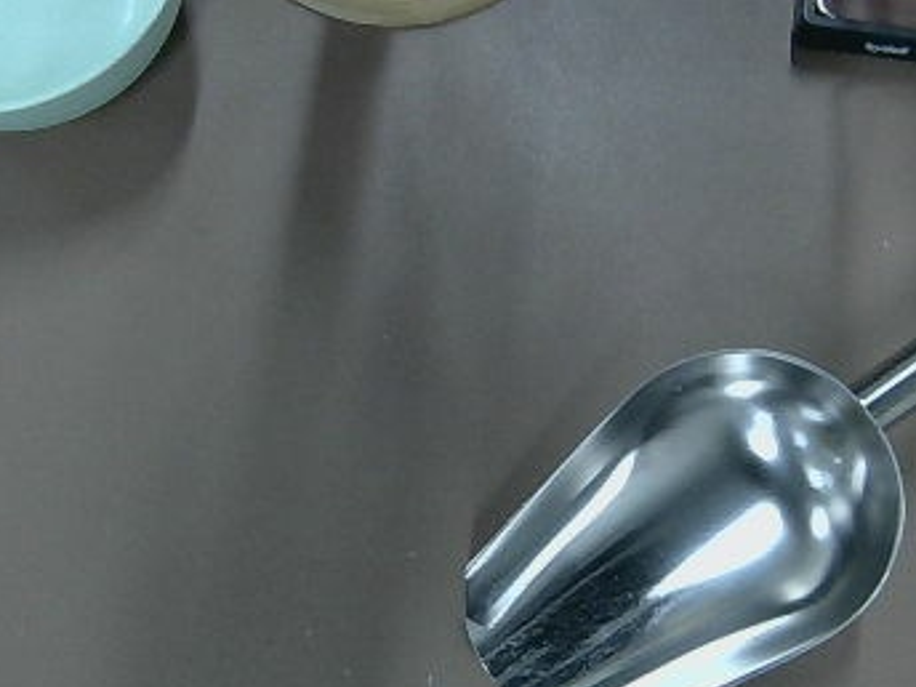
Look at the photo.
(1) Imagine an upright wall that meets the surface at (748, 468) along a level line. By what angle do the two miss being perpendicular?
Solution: Approx. 18 deg.
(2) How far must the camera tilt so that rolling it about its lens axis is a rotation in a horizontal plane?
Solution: Approx. 14 deg.
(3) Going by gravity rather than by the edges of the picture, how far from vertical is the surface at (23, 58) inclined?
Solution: Approx. 85 deg.
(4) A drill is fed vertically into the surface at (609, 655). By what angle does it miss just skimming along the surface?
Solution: Approx. 78 deg.
